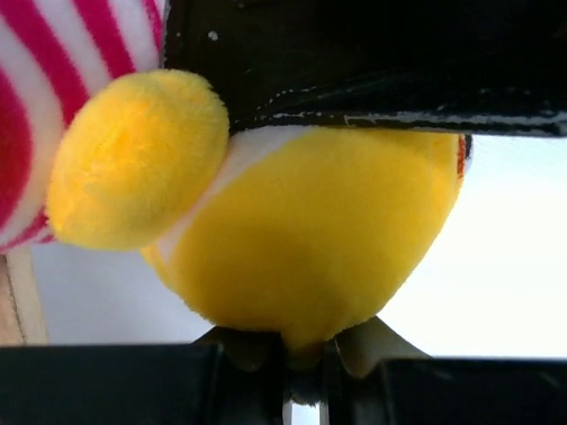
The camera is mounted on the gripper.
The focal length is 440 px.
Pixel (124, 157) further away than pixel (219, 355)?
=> Yep
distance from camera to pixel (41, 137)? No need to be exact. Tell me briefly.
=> The depth is 7 centimetres.
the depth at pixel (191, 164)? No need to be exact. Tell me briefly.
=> I'd estimate 7 centimetres.
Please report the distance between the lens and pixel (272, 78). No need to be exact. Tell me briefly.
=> Depth: 8 centimetres.
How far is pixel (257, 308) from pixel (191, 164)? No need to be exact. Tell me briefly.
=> I get 3 centimetres.
